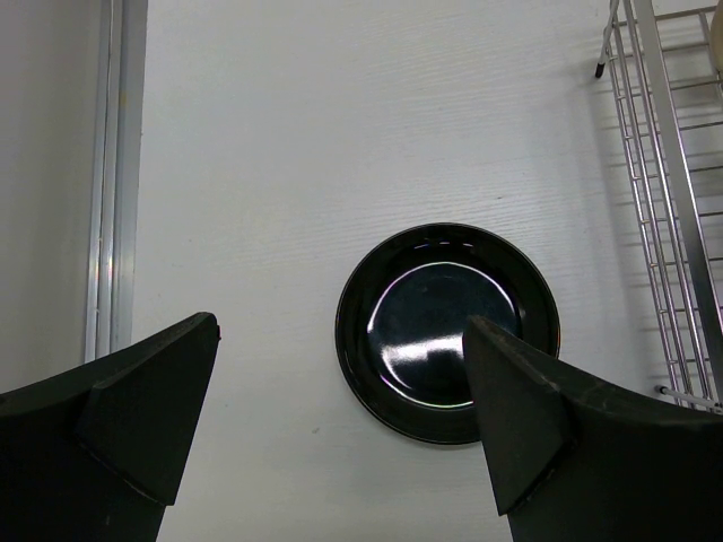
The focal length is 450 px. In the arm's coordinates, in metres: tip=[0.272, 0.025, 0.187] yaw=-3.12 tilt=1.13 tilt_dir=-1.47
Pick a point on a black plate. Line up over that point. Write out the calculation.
Black plate: pixel (410, 296)
Going straight down, the gripper lands at: (385, 355)
Offset right in the picture: about 0.019 m
Offset up in the picture: about 0.043 m
Picture right, in the arm's axes = (cos(yaw), sin(yaw)) = (cos(-3.12), sin(-3.12)) = (-1.000, -0.022)
Picture up, in the arm's axes = (-sin(yaw), cos(yaw)) = (0.022, -1.000)
Move = offset right * picture right + offset up * picture up = 0.019 * (-1.000, -0.022) + 0.043 * (0.022, -1.000) = (-0.018, -0.043) m
Goal = tip + move = (0.272, 0.025) + (-0.018, -0.043) = (0.254, -0.018) m
Length of the move = sqrt((-0.018)^2 + (-0.043)^2) = 0.047 m
Lined up already (within 0.02 m)? 0.047 >= 0.02, so no
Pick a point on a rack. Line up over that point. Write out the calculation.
Rack: pixel (679, 206)
Going straight down, the gripper lands at: (385, 355)
Offset right in the picture: about 0.152 m
Offset up in the picture: about 0.065 m
Picture right, in the arm's axes = (cos(yaw), sin(yaw)) = (cos(-3.12), sin(-3.12)) = (-1.000, -0.022)
Picture up, in the arm's axes = (-sin(yaw), cos(yaw)) = (0.022, -1.000)
Move = offset right * picture right + offset up * picture up = 0.152 * (-1.000, -0.022) + 0.065 * (0.022, -1.000) = (-0.151, -0.068) m
Goal = tip + move = (0.272, 0.025) + (-0.151, -0.068) = (0.121, -0.043) m
Length of the move = sqrt((-0.151)^2 + (-0.068)^2) = 0.166 m
Lined up already (within 0.02 m)? 0.166 >= 0.02, so no
